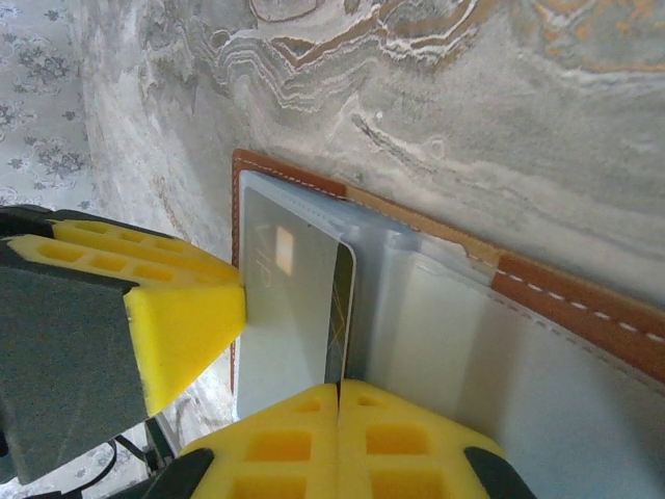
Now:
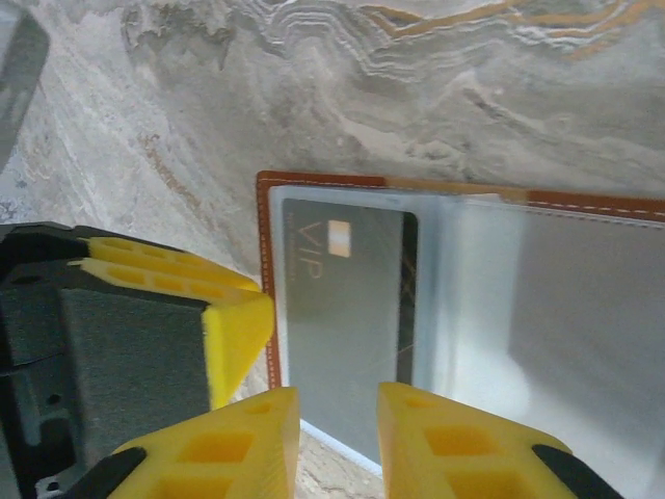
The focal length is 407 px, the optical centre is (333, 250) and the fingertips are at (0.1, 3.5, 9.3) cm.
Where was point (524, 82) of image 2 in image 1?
[398, 102]
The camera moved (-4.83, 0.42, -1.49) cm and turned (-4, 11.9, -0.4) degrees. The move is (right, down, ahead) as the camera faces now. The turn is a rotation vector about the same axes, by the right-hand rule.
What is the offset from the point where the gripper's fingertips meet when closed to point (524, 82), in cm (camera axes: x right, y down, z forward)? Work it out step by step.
Same point in image 1: (398, 102)
Lens distortion: small
Corrected for the turn = (398, 102) rotated by (4, -11.9, 0.4) degrees = (315, 71)
Shift in x = 315 - 524 = -209 px
Pixels from centre = 315 - 333 = -18 px
Depth = (focal length * move right - pixels from centre * move ahead) / shift = (407 * (-4.83) - (-18) * (-1.49)) / (-209) = (-1965.81 - 26.82) / (-209) = -1992.63 / (-209) = 9.5 cm
Right of the camera = (x - centre x) * depth / focal length = (524 - 333) * 9.5 / 407 = 4.5 cm
Down from the camera = (y - centre y) * depth / focal length = (82 - 250) * 9.5 / 407 = -3.9 cm
From the fingertips = (right, down, depth) - fingertips = (4.5, -3.9, 9.5) - (0.1, 3.5, 9.3) = (4.4, -7.4, 0.2) cm
Is that point where the fingertips would close? no
